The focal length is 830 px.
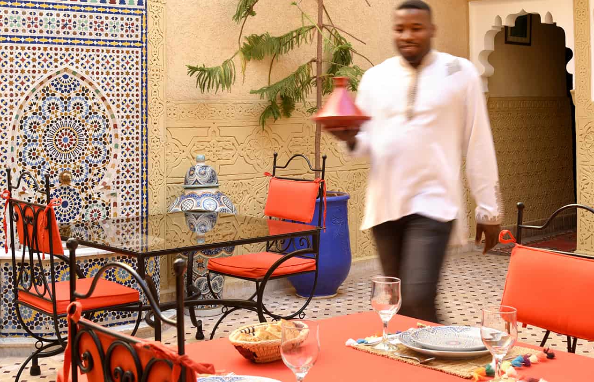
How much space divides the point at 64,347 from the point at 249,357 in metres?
2.62

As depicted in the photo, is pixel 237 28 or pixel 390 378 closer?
pixel 390 378

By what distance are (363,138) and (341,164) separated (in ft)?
13.3

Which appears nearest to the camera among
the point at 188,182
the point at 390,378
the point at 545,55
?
the point at 390,378

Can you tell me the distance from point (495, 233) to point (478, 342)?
105 cm

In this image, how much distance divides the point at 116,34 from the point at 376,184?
10.6 ft

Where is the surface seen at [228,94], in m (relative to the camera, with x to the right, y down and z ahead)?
(-0.53, -0.74, 6.42)

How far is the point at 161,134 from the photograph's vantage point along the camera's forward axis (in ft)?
19.8

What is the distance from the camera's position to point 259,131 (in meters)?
6.66

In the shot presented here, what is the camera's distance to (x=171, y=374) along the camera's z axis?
1388mm

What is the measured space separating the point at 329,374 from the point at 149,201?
14.0 ft

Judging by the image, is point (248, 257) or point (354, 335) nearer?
point (354, 335)

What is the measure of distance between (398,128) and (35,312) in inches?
115

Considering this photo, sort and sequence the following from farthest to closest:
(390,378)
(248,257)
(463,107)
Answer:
(248,257)
(463,107)
(390,378)

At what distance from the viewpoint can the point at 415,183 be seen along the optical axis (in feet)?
9.94

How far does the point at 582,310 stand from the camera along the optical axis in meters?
2.42

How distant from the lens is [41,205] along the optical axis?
404cm

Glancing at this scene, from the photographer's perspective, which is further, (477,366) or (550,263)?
(550,263)

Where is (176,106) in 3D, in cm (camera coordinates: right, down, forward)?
(-89, -62, 610)

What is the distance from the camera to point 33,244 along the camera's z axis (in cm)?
418

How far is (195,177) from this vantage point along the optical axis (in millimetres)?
5992

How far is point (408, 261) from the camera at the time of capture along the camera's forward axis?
301 centimetres

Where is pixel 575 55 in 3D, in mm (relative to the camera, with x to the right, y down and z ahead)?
(2562, -1248, 7566)
